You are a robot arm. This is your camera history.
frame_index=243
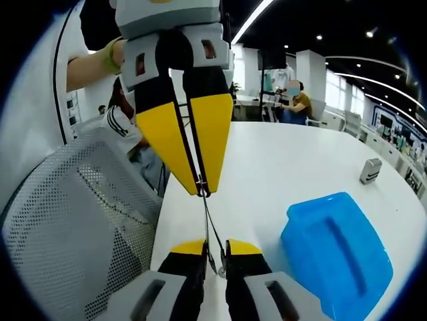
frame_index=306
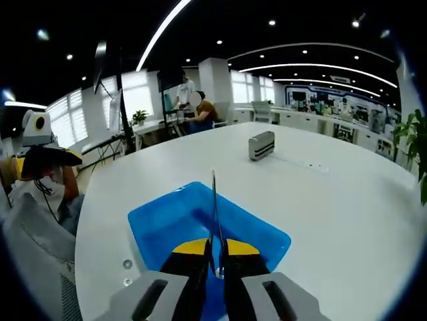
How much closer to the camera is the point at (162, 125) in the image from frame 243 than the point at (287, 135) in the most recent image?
0.597 m

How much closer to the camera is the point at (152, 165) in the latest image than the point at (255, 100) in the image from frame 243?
1.443 m

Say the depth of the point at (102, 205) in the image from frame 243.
~0.127 m

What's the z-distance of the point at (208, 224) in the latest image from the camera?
~0.199 m

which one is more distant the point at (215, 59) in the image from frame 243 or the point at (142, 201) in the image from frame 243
the point at (142, 201) in the image from frame 243

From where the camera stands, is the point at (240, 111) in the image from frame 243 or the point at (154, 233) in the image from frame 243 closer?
the point at (154, 233) in the image from frame 243

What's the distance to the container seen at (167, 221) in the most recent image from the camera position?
~0.200 m

